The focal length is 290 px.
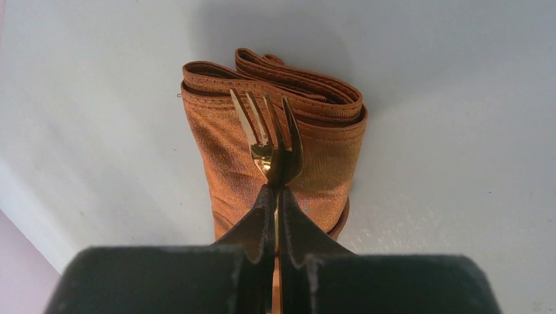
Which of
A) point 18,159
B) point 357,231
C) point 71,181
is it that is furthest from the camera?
point 18,159

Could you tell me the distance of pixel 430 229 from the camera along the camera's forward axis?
14.2 cm

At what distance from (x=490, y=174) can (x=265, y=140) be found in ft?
0.31

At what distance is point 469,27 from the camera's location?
95 mm

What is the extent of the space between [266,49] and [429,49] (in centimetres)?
7.0

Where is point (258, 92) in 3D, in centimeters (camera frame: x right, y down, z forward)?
(-0.8, -2.7, 12.3)

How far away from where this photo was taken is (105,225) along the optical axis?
15.23 inches

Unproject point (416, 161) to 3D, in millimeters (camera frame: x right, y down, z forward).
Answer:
(61, 2, 128)

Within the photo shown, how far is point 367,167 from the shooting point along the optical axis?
141 millimetres

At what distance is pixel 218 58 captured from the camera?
0.15m

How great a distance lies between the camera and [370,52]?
0.377ft

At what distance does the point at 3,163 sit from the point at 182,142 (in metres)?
0.50

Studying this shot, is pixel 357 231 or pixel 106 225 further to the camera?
pixel 106 225

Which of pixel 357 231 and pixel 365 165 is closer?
pixel 365 165

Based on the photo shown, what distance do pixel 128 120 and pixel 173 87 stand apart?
0.232 ft

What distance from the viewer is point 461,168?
0.12m

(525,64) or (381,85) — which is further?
(381,85)

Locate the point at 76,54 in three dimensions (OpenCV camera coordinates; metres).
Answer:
(-0.153, -0.078, 0.219)

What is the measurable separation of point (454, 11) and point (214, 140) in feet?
0.37

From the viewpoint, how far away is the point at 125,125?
0.768ft

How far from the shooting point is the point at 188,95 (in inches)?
5.43

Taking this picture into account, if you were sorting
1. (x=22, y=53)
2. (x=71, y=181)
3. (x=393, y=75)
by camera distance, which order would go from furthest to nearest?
(x=71, y=181) > (x=22, y=53) > (x=393, y=75)

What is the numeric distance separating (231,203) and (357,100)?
3.96 inches
